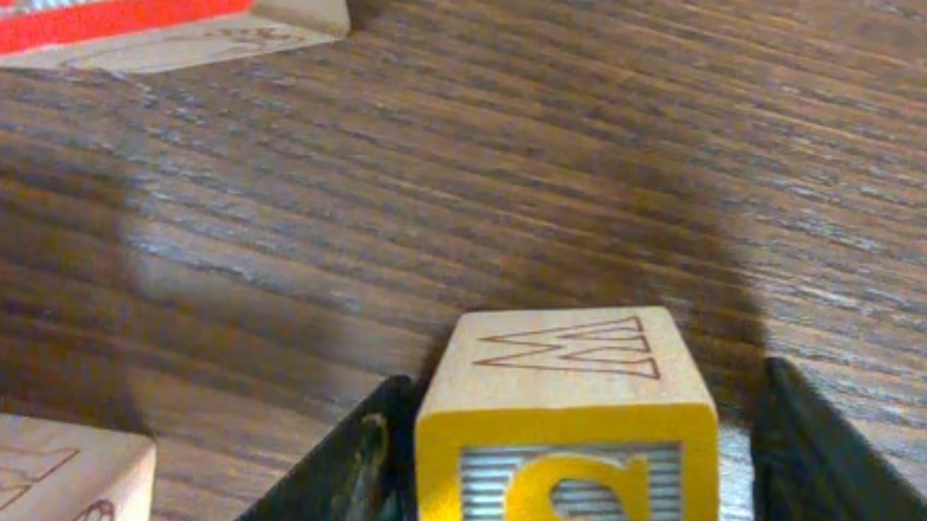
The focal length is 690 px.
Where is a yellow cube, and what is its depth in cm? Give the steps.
Pixel: (570, 419)
Endpoints: (417, 428), (717, 428)
Apparent size = 717 - 417 = 300 px
True size ~ 3.1 cm
Distance from the camera = focal length * true size / apparent size = 690 * 3.1 / 300 = 7.1 cm
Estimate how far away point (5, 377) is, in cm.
10.1
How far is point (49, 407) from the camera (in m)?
0.101
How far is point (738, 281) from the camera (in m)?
0.100
